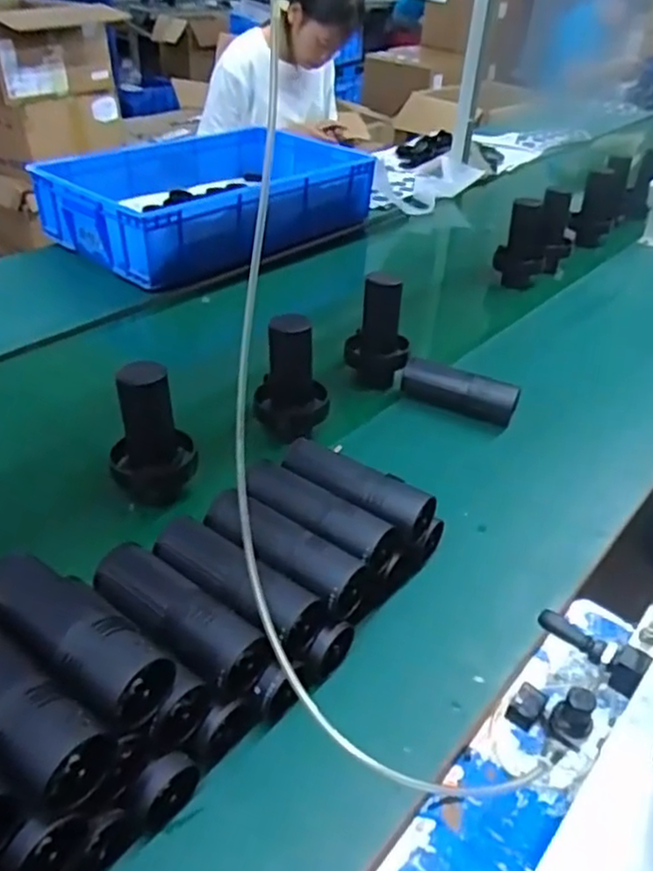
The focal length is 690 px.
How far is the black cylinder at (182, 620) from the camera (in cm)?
57.9
